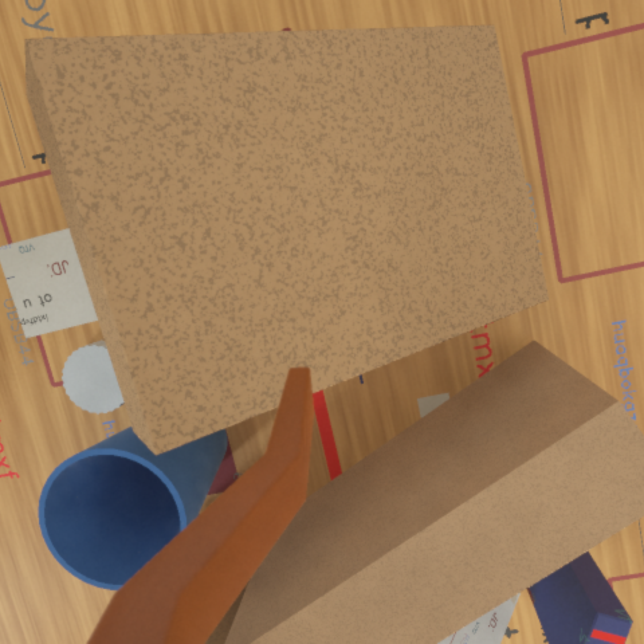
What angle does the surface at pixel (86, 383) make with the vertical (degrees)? 90
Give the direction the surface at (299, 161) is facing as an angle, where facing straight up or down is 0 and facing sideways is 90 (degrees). 35
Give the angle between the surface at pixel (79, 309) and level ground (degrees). 0
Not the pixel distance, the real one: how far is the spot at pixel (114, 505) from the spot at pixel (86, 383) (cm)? 8.0
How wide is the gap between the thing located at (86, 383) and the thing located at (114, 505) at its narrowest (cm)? 1.9
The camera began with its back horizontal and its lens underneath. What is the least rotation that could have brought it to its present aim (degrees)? 11
